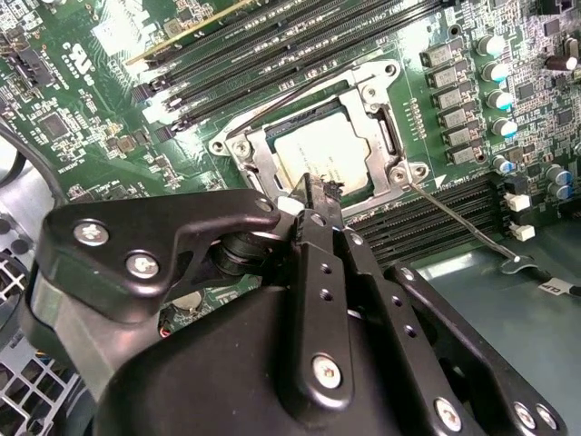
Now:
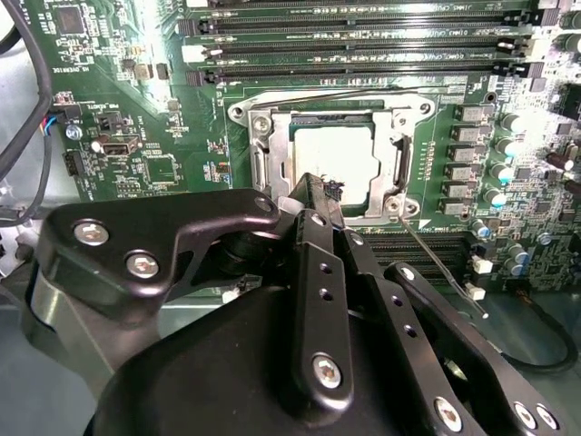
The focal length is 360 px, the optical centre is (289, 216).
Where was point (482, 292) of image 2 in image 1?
[530, 229]
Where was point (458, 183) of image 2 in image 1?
[458, 129]
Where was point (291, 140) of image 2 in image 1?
[274, 152]
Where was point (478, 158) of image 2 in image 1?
[469, 95]
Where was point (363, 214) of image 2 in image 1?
[372, 195]
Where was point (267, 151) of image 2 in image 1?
[256, 170]
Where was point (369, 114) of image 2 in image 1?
[337, 99]
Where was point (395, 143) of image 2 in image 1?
[374, 116]
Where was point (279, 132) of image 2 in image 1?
[259, 149]
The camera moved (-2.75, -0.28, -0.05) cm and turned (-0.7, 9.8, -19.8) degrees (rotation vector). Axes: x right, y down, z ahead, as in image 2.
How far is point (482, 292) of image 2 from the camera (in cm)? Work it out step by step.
Match in image 1: (530, 229)
Lens distortion: small
Corrected for the turn = (530, 229) rotated by (0.7, -9.8, 19.8) degrees = (434, 287)
Disparity in x = 434 - 482 = -48 px
Pixels from centre = 434 - 289 = 145 px
Depth = (focal length * move right - pixels from centre * move ahead) / disparity = (360 * (-2.75) - 145 * (-0.05)) / (-48) = (-990 - (-7.25)) / (-48) = -982.75 / (-48) = 20.5 cm
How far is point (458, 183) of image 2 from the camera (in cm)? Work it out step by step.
Match in image 1: (458, 129)
Lens distortion: small
Corrected for the turn = (458, 129) rotated by (0.7, -9.8, 19.8) degrees = (408, 179)
Disparity in x = 408 - 458 = -50 px
Pixels from centre = 408 - 289 = 119 px
Depth = (focal length * move right - pixels from centre * move ahead) / disparity = (360 * (-2.75) - 119 * (-0.05)) / (-50) = (-990 - (-5.95)) / (-50) = -984.05 / (-50) = 19.7 cm
